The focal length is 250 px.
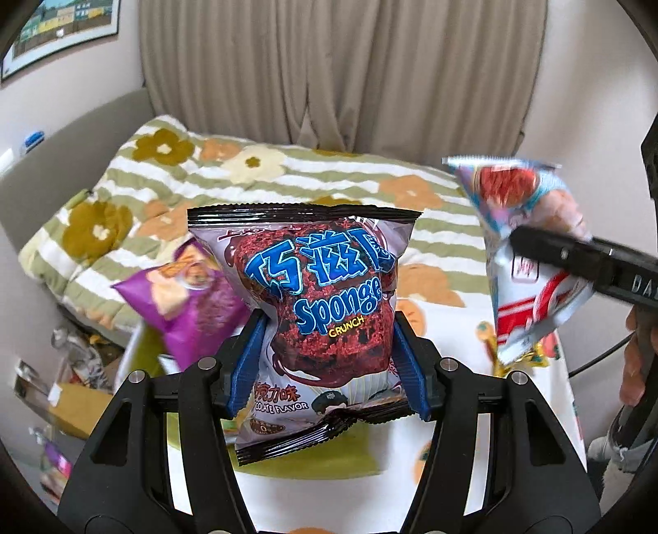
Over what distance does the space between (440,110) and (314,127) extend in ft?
2.190

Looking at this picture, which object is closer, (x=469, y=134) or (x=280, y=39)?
(x=280, y=39)

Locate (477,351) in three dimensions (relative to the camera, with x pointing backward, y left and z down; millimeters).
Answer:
(-352, -250, 166)

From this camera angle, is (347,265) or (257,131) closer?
(347,265)

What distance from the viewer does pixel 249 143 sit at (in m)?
1.159

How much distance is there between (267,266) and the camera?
9.0 cm

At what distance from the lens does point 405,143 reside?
121.3 cm

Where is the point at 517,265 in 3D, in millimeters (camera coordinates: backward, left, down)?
(-124, -115, 8)

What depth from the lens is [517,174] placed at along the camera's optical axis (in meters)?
0.113

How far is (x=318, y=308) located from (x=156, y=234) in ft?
2.644

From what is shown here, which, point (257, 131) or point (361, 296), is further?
point (257, 131)

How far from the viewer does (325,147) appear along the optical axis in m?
1.252

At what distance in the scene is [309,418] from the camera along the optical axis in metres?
0.085

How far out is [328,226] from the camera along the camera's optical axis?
0.101 meters

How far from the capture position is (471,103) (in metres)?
1.009

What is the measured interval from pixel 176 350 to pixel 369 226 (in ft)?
0.650

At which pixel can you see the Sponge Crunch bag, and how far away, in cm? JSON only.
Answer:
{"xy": [317, 312], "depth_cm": 8.6}

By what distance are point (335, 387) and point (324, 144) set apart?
4.319ft

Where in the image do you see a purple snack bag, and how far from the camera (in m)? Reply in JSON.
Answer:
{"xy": [180, 303], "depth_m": 0.189}
